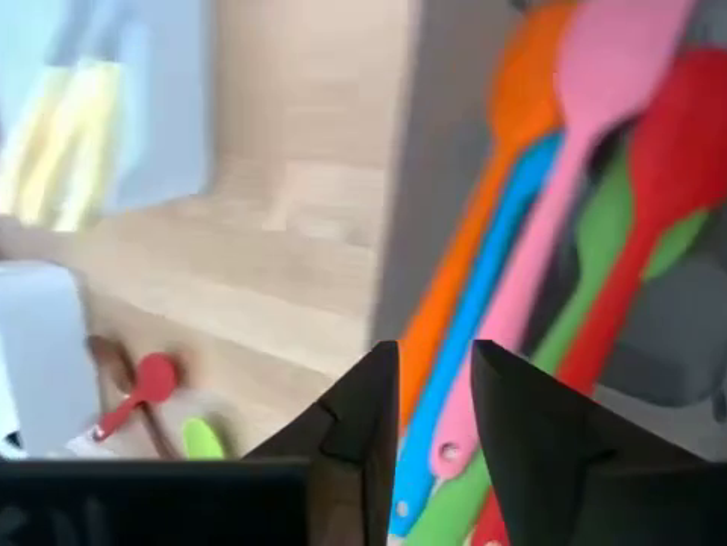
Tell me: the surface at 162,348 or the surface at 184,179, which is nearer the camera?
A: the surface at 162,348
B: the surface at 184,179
B
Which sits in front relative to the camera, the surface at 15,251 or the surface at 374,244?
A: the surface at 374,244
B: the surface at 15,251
A
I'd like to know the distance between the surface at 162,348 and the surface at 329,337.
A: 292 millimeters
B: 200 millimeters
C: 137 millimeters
B
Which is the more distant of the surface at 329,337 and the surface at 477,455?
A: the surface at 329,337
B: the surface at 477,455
A
